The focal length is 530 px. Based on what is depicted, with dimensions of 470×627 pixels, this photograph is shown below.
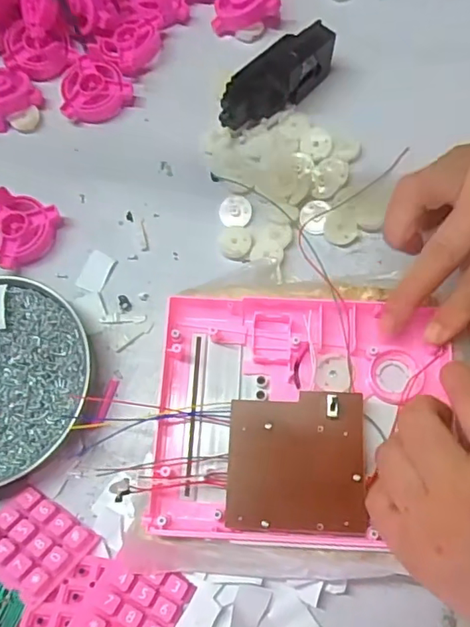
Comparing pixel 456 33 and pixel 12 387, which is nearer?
pixel 12 387

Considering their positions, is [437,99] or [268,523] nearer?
[268,523]

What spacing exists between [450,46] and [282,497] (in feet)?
1.201

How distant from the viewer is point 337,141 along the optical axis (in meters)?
0.394

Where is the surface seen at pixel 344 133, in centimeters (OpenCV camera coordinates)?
(8.0, -13.2, 39.8)

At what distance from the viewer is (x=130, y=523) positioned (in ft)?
0.972

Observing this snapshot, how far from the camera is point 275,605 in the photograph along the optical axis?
293 millimetres

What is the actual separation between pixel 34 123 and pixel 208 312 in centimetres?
23.4

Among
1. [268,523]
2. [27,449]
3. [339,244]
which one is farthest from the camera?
[339,244]

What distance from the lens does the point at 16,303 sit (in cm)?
35.5

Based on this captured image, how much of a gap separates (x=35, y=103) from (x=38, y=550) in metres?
0.331

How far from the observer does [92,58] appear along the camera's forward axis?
0.427 m

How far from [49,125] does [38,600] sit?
1.115 feet

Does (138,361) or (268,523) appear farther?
(138,361)

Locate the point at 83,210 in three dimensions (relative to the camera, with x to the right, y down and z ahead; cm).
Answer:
(-11.1, -7.6, 40.0)

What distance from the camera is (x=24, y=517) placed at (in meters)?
0.311

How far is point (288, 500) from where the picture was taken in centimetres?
27.6

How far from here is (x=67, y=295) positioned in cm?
37.6

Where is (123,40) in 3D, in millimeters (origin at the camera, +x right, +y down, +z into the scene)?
(-88, -215, 436)

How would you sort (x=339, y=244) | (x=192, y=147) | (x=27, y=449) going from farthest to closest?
1. (x=192, y=147)
2. (x=339, y=244)
3. (x=27, y=449)

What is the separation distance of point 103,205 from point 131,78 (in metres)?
0.114

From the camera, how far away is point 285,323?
317mm

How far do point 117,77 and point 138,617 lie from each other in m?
0.381
